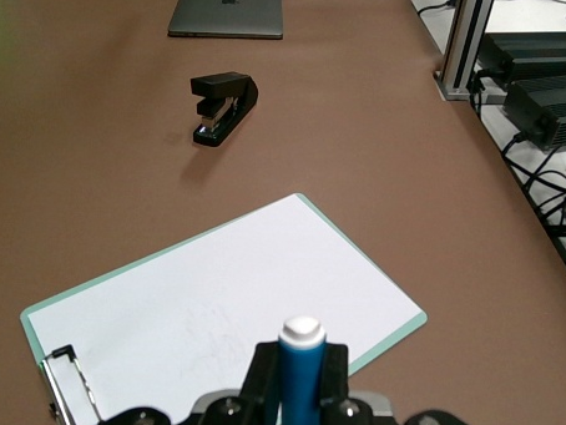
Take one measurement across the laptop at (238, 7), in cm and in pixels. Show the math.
Physical span: about 21.1 cm
Endpoints: (176, 6), (281, 8)
Apparent span = sqrt((281 - 176)^2 + (8 - 6)^2) = 105 px
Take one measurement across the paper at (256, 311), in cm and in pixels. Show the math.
Physical span: about 28.2 cm
Endpoints: (89, 383), (372, 262)
Apparent span = sqrt((372 - 89)^2 + (383 - 262)^2) = 308 px
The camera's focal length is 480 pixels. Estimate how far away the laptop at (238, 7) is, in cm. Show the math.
Distance from the camera = focal length * physical span / apparent span = 480 * 21.1 / 105 = 96.5 cm
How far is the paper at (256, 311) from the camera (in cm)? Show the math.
Distance from the camera = focal length * physical span / apparent span = 480 * 28.2 / 308 = 43.9 cm
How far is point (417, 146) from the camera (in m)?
0.688
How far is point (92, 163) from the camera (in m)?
0.598
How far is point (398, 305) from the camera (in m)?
0.475
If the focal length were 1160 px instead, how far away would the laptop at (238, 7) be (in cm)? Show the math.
Distance from the camera = focal length * physical span / apparent span = 1160 * 21.1 / 105 = 233.1 cm
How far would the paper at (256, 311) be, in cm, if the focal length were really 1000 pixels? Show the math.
Distance from the camera = focal length * physical span / apparent span = 1000 * 28.2 / 308 = 91.6 cm
